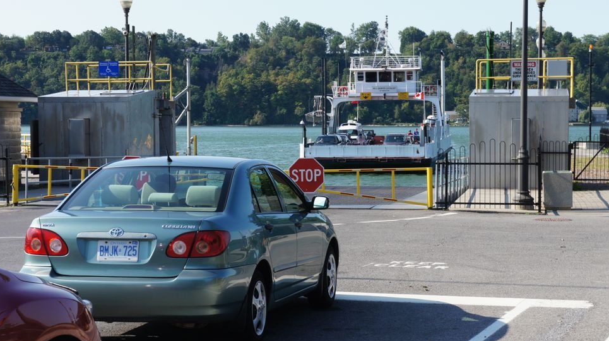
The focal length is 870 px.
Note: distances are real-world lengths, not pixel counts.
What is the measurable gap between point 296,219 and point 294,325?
3.27 ft

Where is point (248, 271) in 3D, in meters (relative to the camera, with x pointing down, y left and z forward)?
(0.79, 0.44, 6.80)

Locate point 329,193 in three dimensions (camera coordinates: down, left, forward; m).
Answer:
(0.65, -0.72, 24.73)

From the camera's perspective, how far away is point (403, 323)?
26.7 ft

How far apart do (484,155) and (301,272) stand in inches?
745

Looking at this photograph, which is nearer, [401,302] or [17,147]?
[401,302]

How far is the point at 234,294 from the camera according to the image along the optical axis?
6601mm

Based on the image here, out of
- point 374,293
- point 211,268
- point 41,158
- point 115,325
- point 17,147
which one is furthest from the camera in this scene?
point 17,147

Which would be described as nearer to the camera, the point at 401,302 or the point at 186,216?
the point at 186,216

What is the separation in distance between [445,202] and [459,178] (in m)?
3.35

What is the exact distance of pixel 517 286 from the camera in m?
10.2

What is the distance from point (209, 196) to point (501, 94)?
68.6 feet

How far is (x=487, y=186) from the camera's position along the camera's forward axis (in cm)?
2657

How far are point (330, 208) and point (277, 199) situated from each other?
13452 millimetres

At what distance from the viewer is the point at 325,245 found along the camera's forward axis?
8773mm

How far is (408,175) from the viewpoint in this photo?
172 ft

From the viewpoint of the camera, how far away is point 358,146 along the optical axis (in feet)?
164

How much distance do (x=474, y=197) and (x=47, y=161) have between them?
47.3ft

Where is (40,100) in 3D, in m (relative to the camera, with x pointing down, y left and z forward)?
(-2.30, 8.74, 28.76)

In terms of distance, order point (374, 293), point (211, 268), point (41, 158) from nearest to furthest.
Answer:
point (211, 268)
point (374, 293)
point (41, 158)

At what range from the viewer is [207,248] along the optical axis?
6507 mm

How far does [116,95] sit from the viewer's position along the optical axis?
95.7 feet
